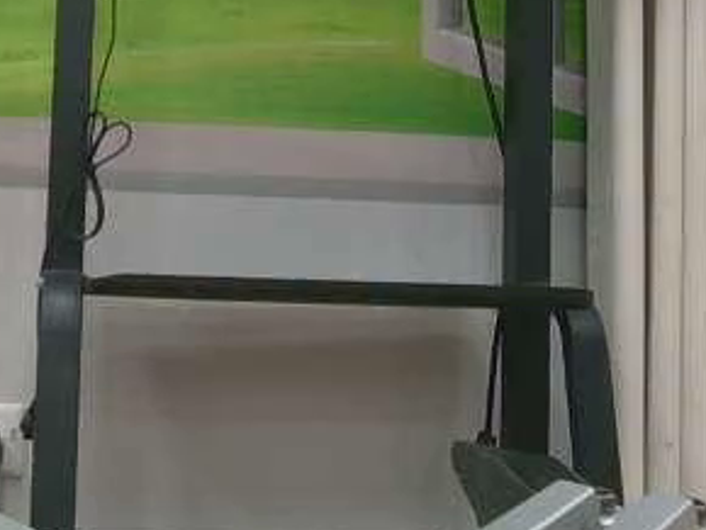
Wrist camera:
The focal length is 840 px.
pixel (8, 392) observed depth (inches) = 32
pixel (517, 176) camera distance (inches) = 35
pixel (690, 361) depth from viewpoint (inches) = 36
